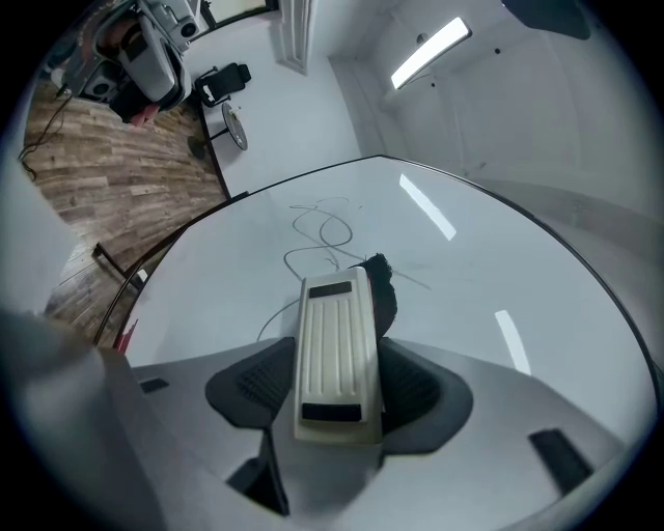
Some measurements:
depth to pixel (213, 143): 180 cm
depth to pixel (306, 133): 207 cm
depth to pixel (354, 152): 235 cm
depth to pixel (451, 379): 4 cm
depth to pixel (406, 215): 21 cm
depth to pixel (312, 141): 215 cm
viewer distance to pixel (299, 320): 10 cm
Distance (pixel (451, 379), pixel (213, 143)): 338 cm
